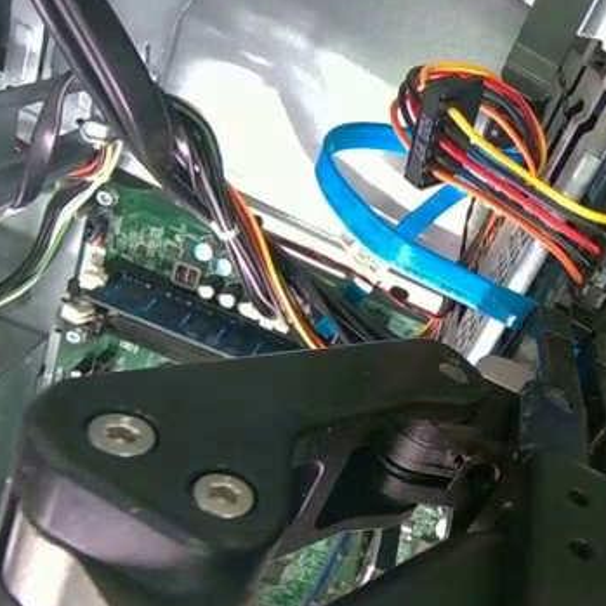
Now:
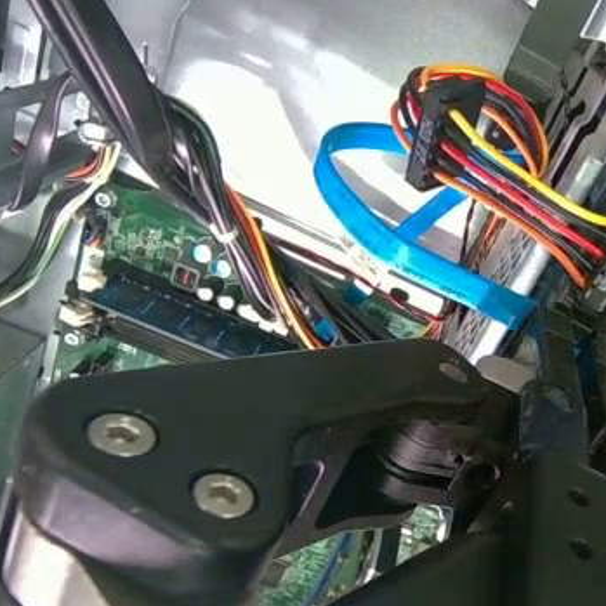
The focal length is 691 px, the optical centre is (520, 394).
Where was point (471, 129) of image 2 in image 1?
[470, 127]
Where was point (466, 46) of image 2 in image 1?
[465, 44]
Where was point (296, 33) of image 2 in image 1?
[297, 33]
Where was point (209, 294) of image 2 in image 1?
[210, 292]
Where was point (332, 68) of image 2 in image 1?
[333, 67]
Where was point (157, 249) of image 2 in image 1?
[158, 247]
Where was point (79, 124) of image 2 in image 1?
[81, 122]
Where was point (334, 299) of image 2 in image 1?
[334, 297]
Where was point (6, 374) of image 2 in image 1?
[7, 371]
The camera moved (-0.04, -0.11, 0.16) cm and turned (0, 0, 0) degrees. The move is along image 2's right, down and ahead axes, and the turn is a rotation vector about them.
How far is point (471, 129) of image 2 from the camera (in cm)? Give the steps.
Same point in image 1: (470, 127)
Lens distortion: small
With the camera's turn undone = (470, 127) rotated by (0, 0, 0) degrees = (470, 127)
Parallax in y = 127 - 129 = -2 px, too small to triangulate
Estimated depth ~ 14.5 cm
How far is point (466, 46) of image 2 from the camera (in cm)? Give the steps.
Same point in image 1: (465, 44)
Lens distortion: small
With the camera's turn undone = (465, 44) rotated by (0, 0, 0) degrees = (465, 44)
Parallax in y = 44 - 46 = -2 px, too small to triangulate
Estimated depth ~ 27.0 cm
